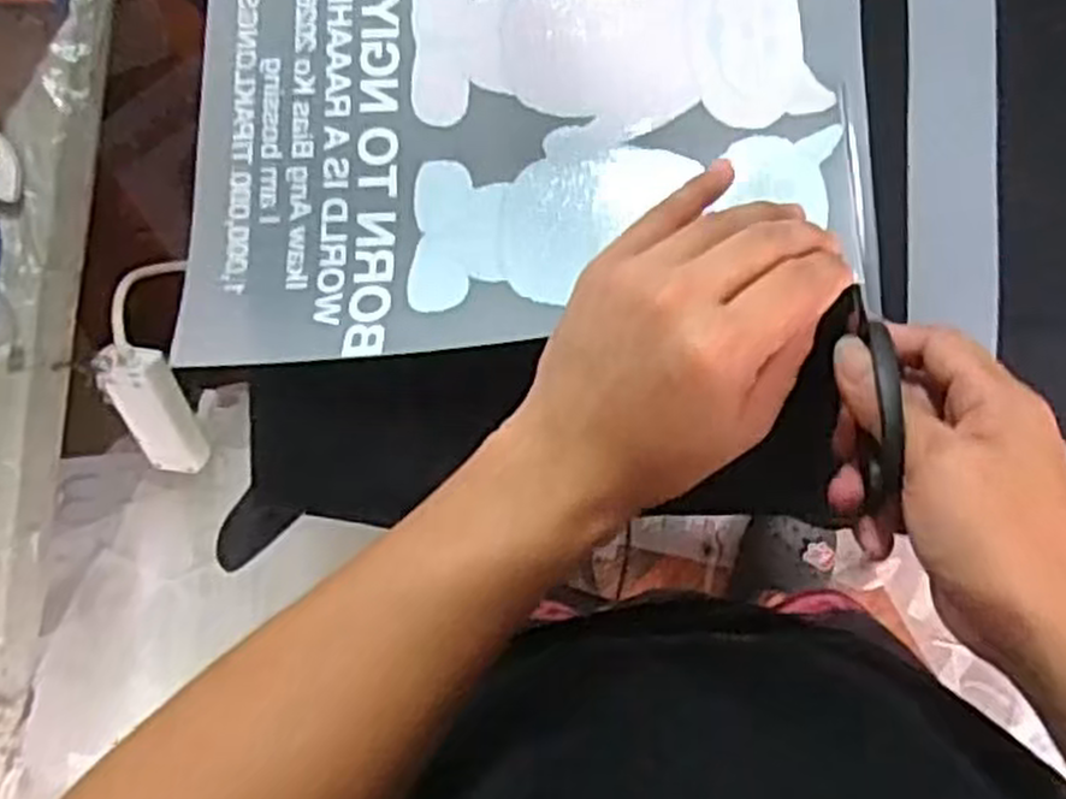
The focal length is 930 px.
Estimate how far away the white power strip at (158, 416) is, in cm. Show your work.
Edges: (117, 344), (183, 474)
Real size: about 10.4 cm
Apparent size = sqrt((183 - 117)^2 + (474 - 344)^2) = 146 px
Distance from the camera = focal length * real size / apparent size = 930 * 10.4 / 146 = 66.2 cm
